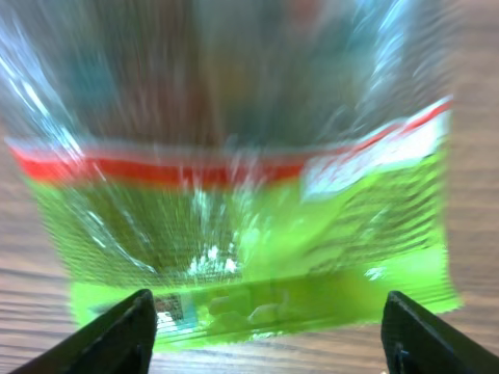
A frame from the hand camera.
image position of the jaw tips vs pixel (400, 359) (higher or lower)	higher
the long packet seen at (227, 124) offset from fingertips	1 centimeter left, 4 centimeters up, 4 centimeters forward
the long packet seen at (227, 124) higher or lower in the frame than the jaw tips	higher
